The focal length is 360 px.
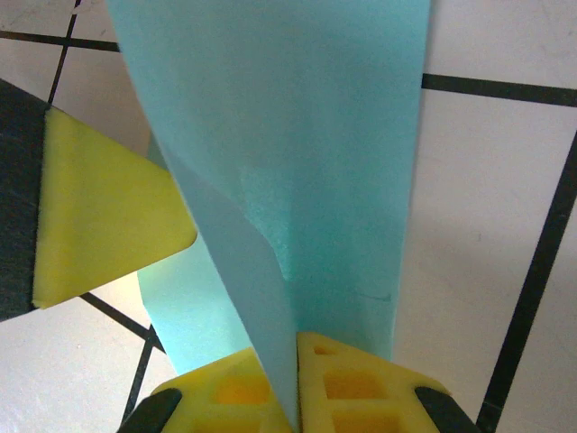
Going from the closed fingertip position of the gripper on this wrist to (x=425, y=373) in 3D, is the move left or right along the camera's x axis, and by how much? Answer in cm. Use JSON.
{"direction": "right", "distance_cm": 3.1}

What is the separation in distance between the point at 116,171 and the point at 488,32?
0.092 m

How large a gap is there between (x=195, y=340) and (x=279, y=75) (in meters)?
0.087

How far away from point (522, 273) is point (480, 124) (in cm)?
3.6

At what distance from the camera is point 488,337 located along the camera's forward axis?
0.264ft

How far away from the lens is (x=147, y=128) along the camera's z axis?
135 mm

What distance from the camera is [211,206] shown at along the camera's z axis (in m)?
0.092

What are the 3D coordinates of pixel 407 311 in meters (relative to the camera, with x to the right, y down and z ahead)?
(0.030, 0.023, 0.089)

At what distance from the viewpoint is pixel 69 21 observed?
0.165 m

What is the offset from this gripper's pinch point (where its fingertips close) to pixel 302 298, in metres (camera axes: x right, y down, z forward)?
(0.002, -0.013, 0.004)

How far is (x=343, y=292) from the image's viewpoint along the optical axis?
9.3 cm

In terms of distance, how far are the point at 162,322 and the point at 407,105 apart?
103mm

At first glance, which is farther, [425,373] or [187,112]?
[187,112]

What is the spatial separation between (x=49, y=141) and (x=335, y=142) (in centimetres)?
6.6

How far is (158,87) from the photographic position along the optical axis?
0.433 feet

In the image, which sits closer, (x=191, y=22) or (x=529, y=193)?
(x=529, y=193)

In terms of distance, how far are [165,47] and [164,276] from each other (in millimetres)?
84

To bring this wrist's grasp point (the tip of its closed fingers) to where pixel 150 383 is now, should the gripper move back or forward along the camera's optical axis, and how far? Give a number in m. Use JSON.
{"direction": "forward", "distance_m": 0.030}

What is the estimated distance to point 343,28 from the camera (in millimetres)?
99

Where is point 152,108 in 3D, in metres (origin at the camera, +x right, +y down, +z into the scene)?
(-0.050, -0.041, 0.131)

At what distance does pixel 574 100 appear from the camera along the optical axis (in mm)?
78

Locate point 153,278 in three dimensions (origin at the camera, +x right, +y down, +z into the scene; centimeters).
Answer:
(-4.7, 2.0, 12.4)

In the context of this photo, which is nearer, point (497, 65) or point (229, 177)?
point (497, 65)

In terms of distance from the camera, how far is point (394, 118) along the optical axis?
9.2 centimetres

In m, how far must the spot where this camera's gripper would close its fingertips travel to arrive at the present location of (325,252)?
0.027
